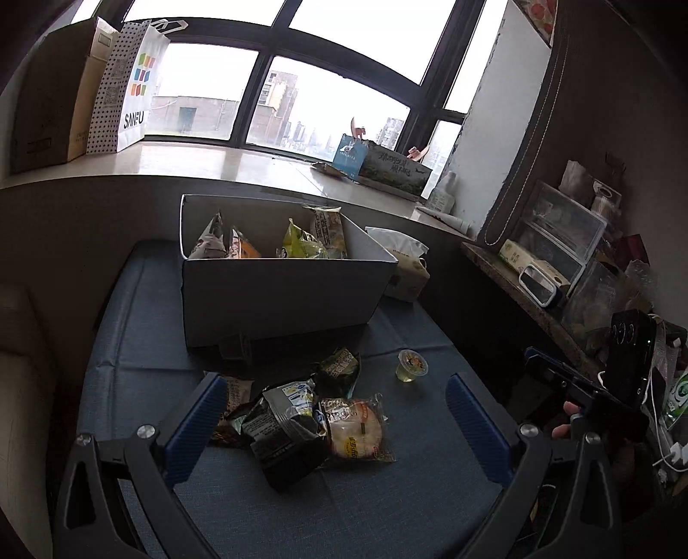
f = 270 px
Input: What's the camera depth reading for the spot at (217, 120)? Give it in cm. Just the number.
Output: 74.4
Input: How much is the distance from the spot at (297, 251) to the spot at (544, 252)? Give it in cm. Just the number.
Output: 87.1
Input: whether the spot at (544, 252) is farther from the viewer than the spot at (297, 251)
True or false?
Output: true
Input: What is the distance between the spot at (217, 120) and the spot at (395, 195), measured point to point? Give it in cm. Just the number.
Output: 74.2
Input: Okay, the spot at (431, 173) versus the spot at (554, 330): which one's closer to the camera?
Output: spot at (554, 330)
